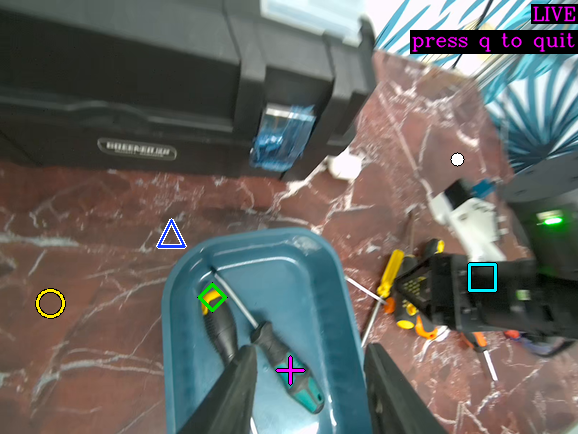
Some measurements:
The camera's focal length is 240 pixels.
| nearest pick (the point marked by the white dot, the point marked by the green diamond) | The point marked by the green diamond |
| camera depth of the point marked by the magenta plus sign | 24 centimetres |
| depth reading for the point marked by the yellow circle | 23 centimetres |
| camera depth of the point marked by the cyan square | 21 centimetres |
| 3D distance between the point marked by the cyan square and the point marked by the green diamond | 25 centimetres |
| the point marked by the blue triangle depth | 28 centimetres |
